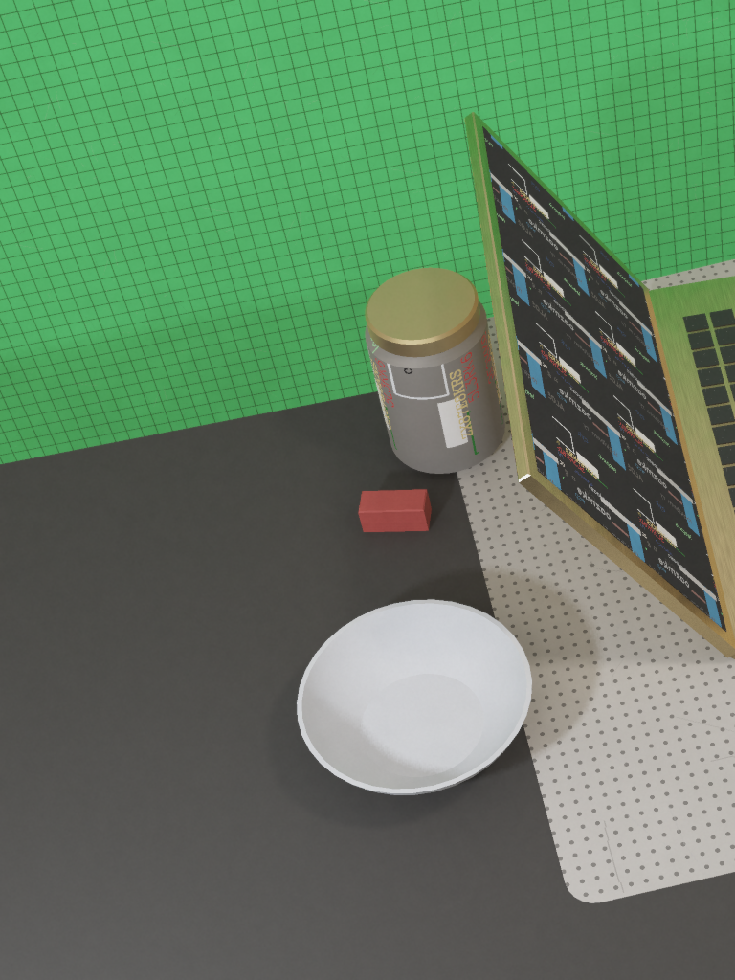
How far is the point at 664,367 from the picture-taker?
47.58 inches

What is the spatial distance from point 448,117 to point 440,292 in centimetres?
44.3

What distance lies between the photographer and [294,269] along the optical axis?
1638 millimetres

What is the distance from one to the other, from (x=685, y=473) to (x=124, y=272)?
0.686 m

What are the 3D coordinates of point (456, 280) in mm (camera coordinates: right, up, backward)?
(58, 137, -1142)

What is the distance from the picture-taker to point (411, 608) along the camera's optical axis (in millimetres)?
1078

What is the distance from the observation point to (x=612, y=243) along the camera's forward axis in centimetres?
164.9

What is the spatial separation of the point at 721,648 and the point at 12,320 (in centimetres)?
86.4

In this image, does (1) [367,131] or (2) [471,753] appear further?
(1) [367,131]

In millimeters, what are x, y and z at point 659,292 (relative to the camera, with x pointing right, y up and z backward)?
(213, 144, -1268)

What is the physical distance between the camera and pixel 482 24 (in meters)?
1.469

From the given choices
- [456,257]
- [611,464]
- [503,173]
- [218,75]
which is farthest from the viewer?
[456,257]

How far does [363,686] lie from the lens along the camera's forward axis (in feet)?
3.526

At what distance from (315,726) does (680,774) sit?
0.216 meters

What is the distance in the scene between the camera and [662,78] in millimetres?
1523

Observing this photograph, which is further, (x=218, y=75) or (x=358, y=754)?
(x=218, y=75)

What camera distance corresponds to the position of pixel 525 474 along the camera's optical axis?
0.923 metres

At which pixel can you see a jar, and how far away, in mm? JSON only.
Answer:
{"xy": [434, 370], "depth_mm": 1122}

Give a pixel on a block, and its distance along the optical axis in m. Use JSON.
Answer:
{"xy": [394, 510], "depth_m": 1.155}
